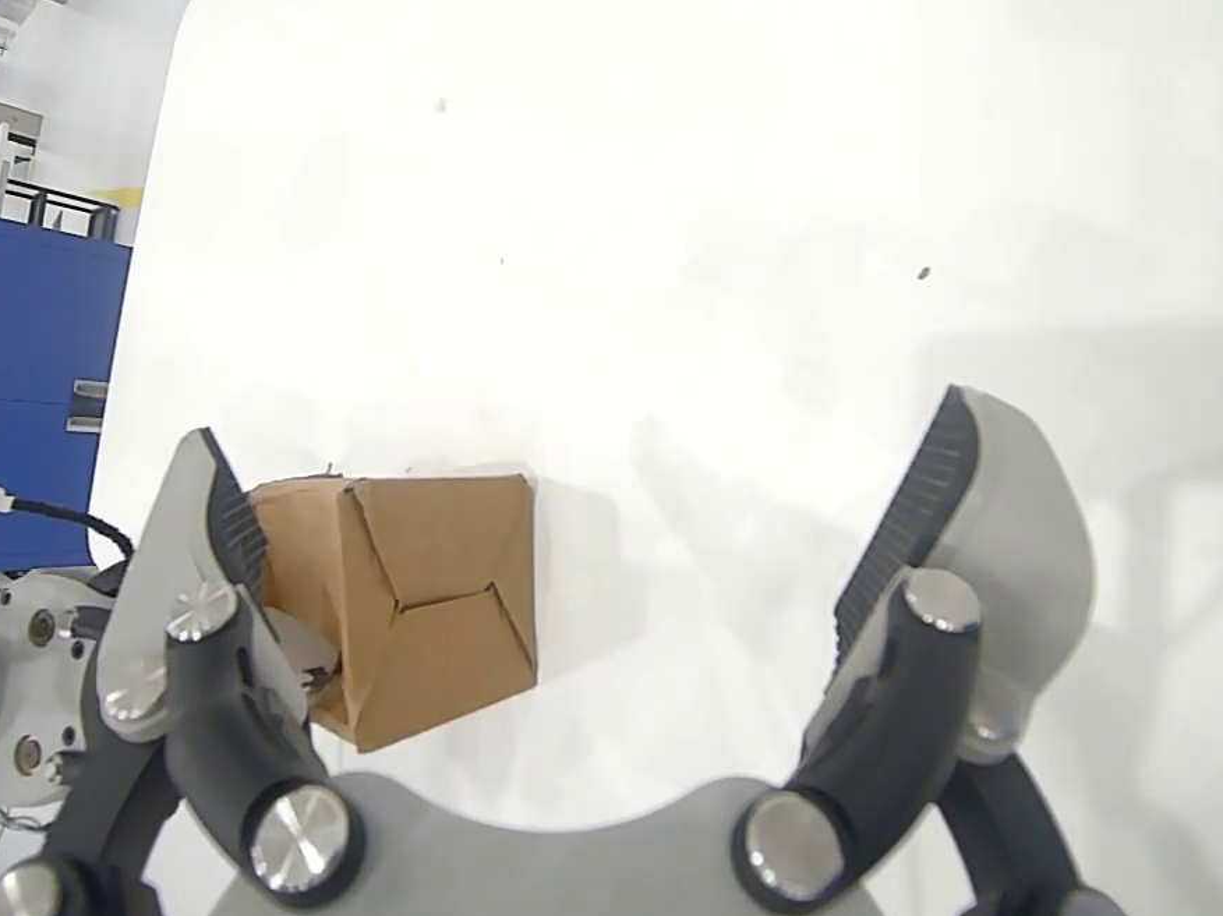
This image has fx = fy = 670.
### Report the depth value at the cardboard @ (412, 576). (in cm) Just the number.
21.7

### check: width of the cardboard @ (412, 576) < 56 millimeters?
No.

